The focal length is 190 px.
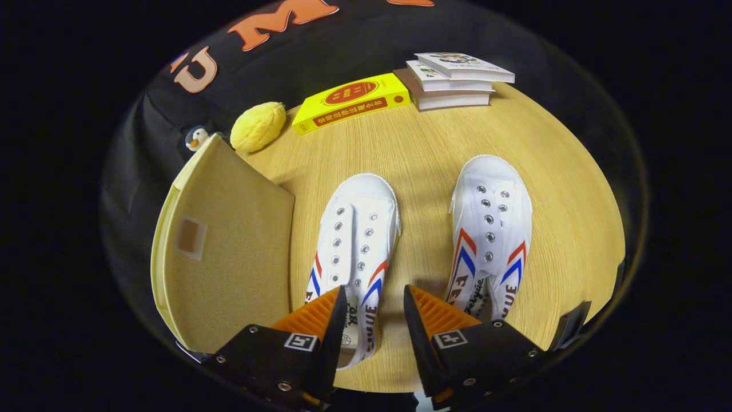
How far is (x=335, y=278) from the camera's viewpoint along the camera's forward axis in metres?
0.155

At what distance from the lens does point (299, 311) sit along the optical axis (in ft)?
0.317

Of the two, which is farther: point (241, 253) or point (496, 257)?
point (241, 253)

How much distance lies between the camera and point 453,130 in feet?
0.842

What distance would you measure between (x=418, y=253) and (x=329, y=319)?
0.412 feet

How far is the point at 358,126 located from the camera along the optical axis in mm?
329

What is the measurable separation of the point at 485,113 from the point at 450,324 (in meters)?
0.380

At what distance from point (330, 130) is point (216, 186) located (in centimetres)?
28.0

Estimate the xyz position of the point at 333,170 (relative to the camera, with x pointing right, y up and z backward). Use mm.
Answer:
(-61, 77, -286)

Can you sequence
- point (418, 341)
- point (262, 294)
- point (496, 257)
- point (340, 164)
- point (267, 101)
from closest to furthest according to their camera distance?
point (418, 341)
point (496, 257)
point (262, 294)
point (340, 164)
point (267, 101)

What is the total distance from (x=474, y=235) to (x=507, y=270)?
0.043m

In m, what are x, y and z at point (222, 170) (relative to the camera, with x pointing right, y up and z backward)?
(-0.160, 0.052, -0.149)

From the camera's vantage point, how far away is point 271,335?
0.197 ft

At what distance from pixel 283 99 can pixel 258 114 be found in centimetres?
31.1

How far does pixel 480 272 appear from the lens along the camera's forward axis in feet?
0.383

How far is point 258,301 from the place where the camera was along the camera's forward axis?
155mm

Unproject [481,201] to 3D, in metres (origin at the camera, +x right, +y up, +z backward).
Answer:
(0.092, 0.012, -0.139)

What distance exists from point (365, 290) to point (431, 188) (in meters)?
0.155

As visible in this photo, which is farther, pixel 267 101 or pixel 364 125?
pixel 267 101

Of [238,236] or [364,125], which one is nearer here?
[238,236]

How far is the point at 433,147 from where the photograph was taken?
0.251 m

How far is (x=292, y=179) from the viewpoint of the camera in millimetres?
307

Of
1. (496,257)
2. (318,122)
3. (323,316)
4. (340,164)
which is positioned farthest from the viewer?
(318,122)
